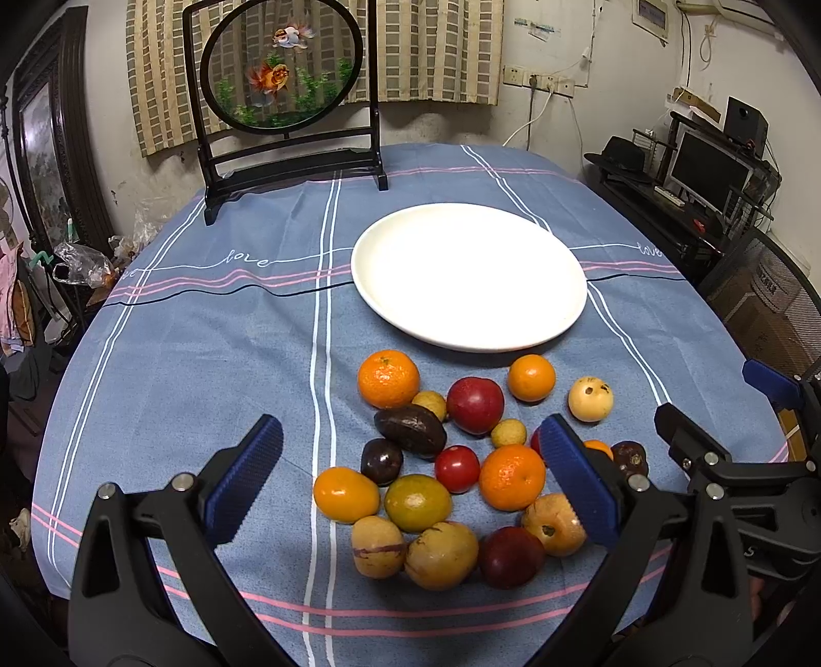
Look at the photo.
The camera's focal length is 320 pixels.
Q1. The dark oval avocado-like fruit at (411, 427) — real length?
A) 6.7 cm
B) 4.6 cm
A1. B

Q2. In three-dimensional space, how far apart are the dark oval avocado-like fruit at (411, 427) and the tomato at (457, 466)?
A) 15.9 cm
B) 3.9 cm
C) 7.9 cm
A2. B

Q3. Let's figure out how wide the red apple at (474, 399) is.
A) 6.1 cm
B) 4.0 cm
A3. B

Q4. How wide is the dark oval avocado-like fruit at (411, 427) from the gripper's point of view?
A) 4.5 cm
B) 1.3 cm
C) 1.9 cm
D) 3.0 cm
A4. D

